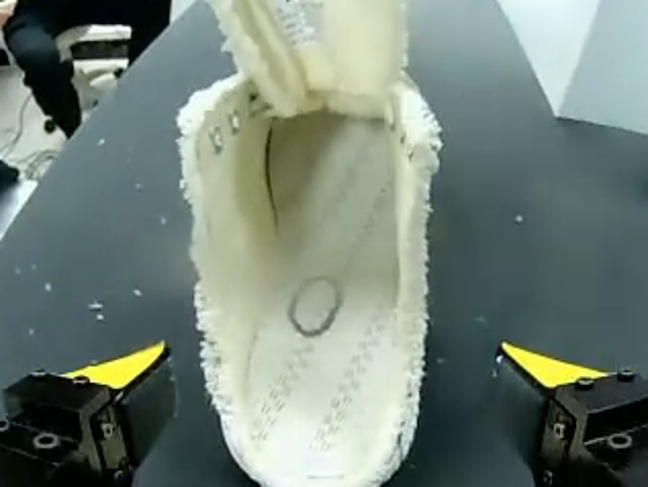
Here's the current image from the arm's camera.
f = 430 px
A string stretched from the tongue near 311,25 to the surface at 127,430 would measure 178 mm.
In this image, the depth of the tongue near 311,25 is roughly 183 mm.
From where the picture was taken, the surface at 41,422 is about 66 mm away.
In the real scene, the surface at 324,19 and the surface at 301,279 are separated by 123 mm, point to point.
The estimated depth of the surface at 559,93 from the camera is 302 mm.
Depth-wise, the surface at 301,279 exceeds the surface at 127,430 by 126 mm.
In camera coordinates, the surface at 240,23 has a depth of 156 mm.
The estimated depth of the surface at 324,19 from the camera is 179 mm.
